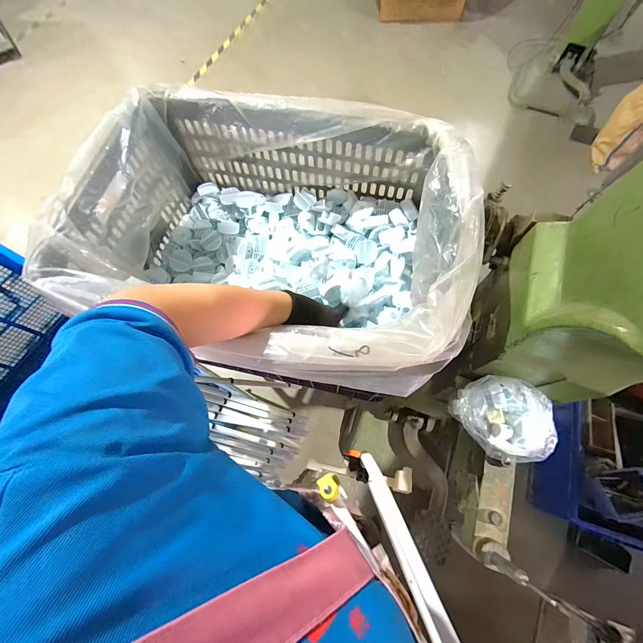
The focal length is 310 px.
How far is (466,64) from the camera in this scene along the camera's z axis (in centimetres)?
216.2

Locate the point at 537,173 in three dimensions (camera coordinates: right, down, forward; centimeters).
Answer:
(130.6, -89.0, 186.5)

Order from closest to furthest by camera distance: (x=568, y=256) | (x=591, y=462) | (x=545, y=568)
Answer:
(x=568, y=256) → (x=591, y=462) → (x=545, y=568)

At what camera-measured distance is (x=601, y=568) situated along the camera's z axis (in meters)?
1.088

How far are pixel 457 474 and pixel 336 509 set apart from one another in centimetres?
31.8

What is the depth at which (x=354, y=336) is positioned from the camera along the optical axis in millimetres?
378

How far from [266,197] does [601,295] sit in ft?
2.170

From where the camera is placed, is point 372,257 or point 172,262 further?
point 172,262

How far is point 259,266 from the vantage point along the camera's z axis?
0.697 metres

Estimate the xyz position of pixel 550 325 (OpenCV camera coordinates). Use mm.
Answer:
(257, 4, 347)

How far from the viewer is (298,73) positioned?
6.866 feet

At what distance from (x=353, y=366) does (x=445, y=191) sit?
1.021 ft

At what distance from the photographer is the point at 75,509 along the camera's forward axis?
0.454 ft

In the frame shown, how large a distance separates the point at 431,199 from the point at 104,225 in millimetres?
550

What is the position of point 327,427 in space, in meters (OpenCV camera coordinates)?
(0.026, 0.468, 1.363)

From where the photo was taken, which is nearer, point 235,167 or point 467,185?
point 467,185

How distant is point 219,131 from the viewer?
61.7cm

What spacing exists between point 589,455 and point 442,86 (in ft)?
7.399

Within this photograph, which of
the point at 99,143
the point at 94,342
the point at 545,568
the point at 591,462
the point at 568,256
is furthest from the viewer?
the point at 545,568

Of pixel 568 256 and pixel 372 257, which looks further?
pixel 372 257

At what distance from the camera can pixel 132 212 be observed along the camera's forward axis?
61.4 centimetres

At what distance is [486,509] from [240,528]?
16.62 inches

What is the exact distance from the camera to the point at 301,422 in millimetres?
1062
